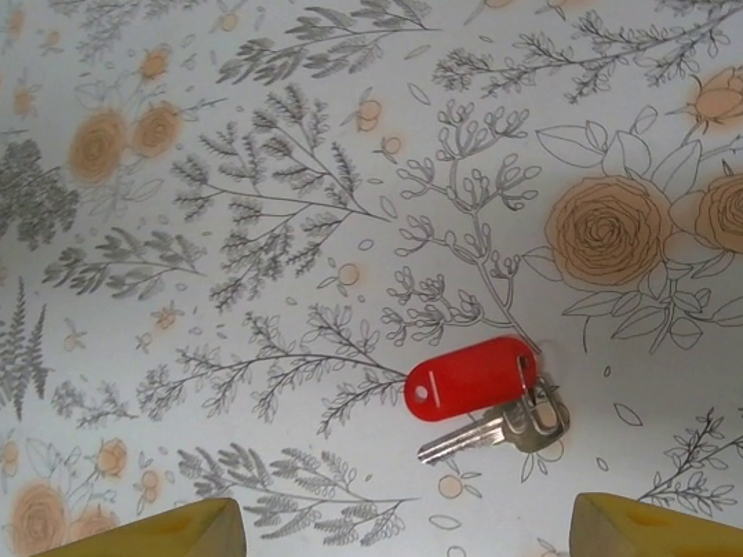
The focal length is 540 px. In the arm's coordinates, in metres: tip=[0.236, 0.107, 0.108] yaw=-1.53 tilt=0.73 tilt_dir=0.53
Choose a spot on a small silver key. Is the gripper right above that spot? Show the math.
Small silver key: pixel (483, 433)
Spot straight below the gripper: (515, 469)
Offset right in the picture ≈ -0.011 m
Offset up in the picture ≈ 0.012 m
Picture right, in the arm's axes = (cos(yaw), sin(yaw)) = (cos(-1.53), sin(-1.53)) = (0.041, -0.999)
Picture up, in the arm's axes = (-sin(yaw), cos(yaw)) = (0.999, 0.041)
Move = offset right × picture right + offset up × picture up = -0.011 × (0.041, -0.999) + 0.012 × (0.999, 0.041) = (0.012, 0.011) m
New position = tip + move = (0.236, 0.107) + (0.012, 0.011) = (0.248, 0.118) m
Length of the move = √(0.012² + 0.011²) = 0.016 m
Lined up (within 0.02 m)? 0.016 < 0.02, so yes
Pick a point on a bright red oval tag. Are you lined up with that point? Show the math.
Bright red oval tag: pixel (469, 379)
Spot straight below the gripper: (515, 469)
Offset right in the picture ≈ -0.013 m
Offset up in the picture ≈ 0.031 m
Picture right, in the arm's axes = (cos(yaw), sin(yaw)) = (cos(-1.53), sin(-1.53)) = (0.041, -0.999)
Picture up, in the arm's axes = (-sin(yaw), cos(yaw)) = (0.999, 0.041)
Move = offset right × picture right + offset up × picture up = -0.013 × (0.041, -0.999) + 0.031 × (0.999, 0.041) = (0.030, 0.014) m
New position = tip + move = (0.236, 0.107) + (0.030, 0.014) = (0.266, 0.121) m
Length of the move = √(0.030² + 0.014²) = 0.033 m
Lined up (within 0.02 m)? 0.033 ≥ 0.02, so no
